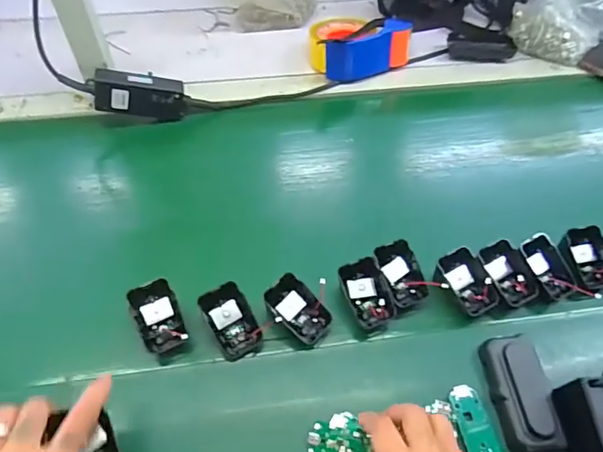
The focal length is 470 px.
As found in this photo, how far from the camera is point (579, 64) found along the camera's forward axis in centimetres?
77.4

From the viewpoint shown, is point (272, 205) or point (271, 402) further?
point (272, 205)

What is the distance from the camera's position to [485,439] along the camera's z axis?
0.417 metres

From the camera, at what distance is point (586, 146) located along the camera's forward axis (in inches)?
26.15

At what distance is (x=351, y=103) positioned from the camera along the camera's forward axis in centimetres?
78.6

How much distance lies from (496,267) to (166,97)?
19.09 inches

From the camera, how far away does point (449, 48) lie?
2.592 ft

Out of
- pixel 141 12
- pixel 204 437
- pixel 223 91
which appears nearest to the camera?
pixel 204 437

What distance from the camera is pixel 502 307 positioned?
501mm

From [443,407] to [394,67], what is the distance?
1.753 feet

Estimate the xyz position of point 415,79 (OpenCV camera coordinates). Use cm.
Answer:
(18.7, -23.9, 76.6)

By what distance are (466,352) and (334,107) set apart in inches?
18.66

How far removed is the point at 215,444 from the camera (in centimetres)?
41.0

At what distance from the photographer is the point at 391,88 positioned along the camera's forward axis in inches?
30.20

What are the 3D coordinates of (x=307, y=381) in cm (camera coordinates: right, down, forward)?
(0.5, 14.7, 43.8)

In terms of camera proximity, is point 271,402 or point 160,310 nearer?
point 271,402

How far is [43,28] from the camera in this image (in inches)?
22.42

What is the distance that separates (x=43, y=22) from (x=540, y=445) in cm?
69.6

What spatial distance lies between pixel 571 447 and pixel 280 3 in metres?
0.754

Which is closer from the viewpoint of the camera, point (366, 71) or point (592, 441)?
point (592, 441)

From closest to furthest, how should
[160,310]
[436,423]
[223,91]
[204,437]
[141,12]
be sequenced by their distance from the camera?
[436,423], [204,437], [160,310], [223,91], [141,12]

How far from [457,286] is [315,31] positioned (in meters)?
0.467

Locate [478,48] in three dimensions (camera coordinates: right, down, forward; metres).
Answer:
(0.296, -0.297, 0.783)
